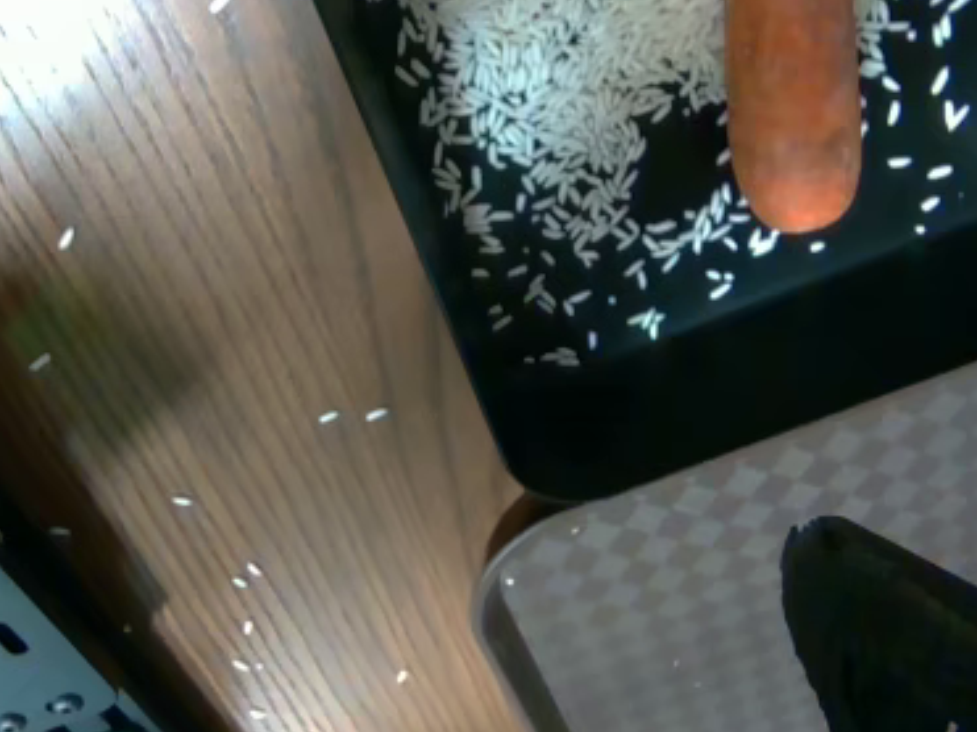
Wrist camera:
### Fingers closer to the carrot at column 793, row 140 or the black tray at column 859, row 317?
1) the black tray
2) the carrot
2

